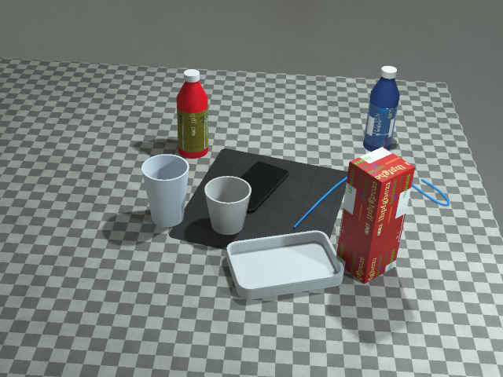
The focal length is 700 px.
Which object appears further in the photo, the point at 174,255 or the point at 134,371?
the point at 174,255

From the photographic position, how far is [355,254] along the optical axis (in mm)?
1118

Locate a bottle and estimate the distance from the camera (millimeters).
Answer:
(192, 117), 1352 millimeters

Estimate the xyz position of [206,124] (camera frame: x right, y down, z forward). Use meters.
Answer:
(-0.090, -0.127, 1.382)

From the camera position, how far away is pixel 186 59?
3480 mm

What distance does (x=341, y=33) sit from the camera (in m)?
3.802

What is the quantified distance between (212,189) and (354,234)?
0.883ft

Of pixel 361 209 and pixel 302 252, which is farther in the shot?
pixel 302 252

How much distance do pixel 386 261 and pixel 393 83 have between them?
0.406 m

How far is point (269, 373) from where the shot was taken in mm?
976

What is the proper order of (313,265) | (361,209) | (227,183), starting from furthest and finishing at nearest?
(227,183) → (313,265) → (361,209)

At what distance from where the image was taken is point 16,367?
0.970 meters

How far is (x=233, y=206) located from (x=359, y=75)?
2366 mm

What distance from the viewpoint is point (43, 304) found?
1.069m

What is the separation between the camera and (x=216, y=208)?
1176 millimetres

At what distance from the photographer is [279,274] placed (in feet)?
3.724

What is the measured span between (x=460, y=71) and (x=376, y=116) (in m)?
2.261

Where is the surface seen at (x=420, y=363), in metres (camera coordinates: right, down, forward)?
(0.243, 0.251, 0.999)

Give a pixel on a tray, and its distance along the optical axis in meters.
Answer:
(284,265), 1.154 meters
